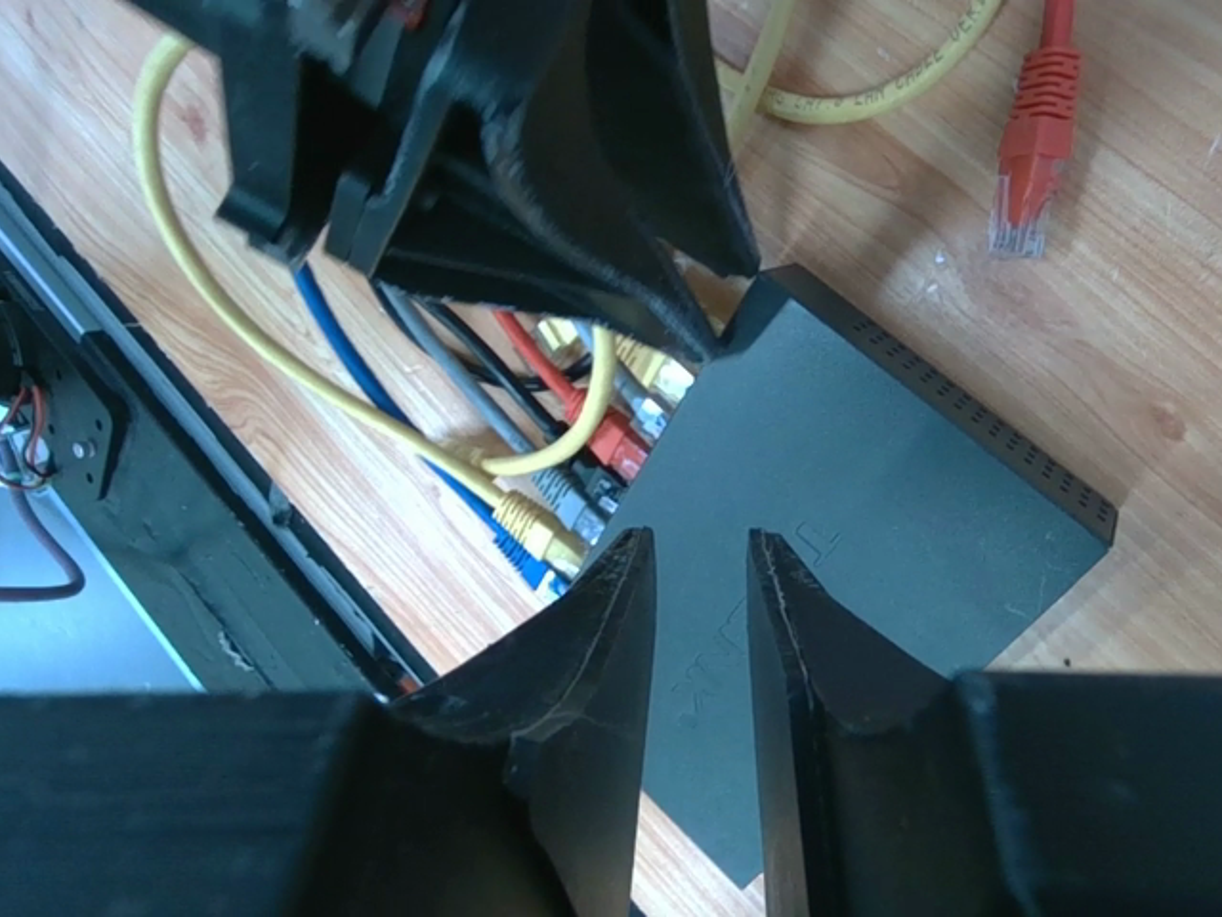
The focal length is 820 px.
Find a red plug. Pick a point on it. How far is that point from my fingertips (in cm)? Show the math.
Where the fingertips would meet: pixel (696, 550), depth ≈ 14.9 cm
Red plug: pixel (1035, 148), depth ≈ 16.9 cm
Forward = object depth − fingertip depth = 16.9 − 14.9 = 2.0 cm
Right of the fingertips ≈ 7.0 cm
Down from the fingertips ≈ -8.0 cm
Total distance = √(forward² + right² + down²) = √(2.0² + 7.0² + (-8.0)²) = 10.8 cm
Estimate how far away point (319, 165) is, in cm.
13.8
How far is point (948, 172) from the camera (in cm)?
19.3
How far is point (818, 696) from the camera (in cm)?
7.4
